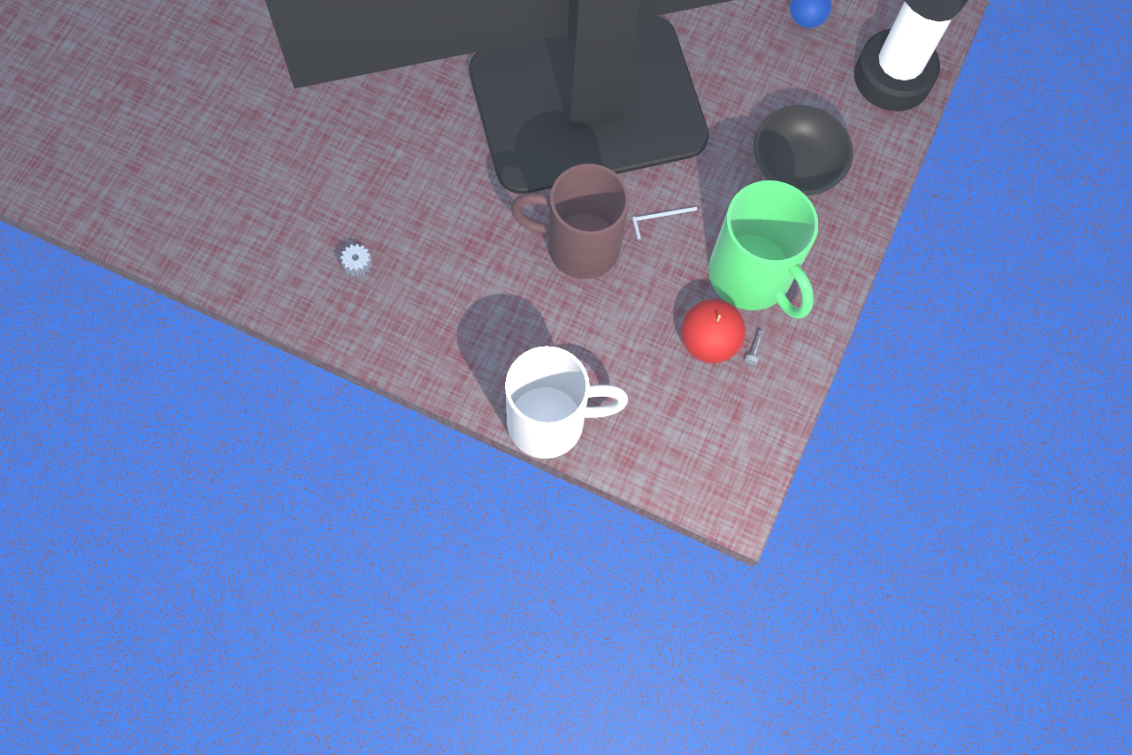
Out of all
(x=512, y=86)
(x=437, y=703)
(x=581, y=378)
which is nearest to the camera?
(x=581, y=378)

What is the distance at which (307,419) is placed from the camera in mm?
1886

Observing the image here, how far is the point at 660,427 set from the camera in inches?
43.61

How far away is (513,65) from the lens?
121.7 cm

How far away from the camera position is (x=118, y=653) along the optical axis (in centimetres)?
176.0

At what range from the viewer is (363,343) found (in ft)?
3.690

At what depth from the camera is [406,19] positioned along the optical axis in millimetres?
1003

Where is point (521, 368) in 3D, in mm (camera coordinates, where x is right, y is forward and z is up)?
(-39, 1035, 8)

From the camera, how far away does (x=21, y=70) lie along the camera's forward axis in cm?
120.7

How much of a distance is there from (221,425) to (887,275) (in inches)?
44.16

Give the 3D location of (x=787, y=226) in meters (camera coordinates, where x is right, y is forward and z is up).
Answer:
(0.210, 1.126, 0.143)

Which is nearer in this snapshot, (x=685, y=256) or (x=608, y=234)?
(x=608, y=234)

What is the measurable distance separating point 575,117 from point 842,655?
1.007 m

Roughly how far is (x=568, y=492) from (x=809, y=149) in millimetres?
813

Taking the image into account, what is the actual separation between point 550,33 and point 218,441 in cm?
104.1

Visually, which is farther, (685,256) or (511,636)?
(511,636)

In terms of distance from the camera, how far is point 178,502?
1836 millimetres
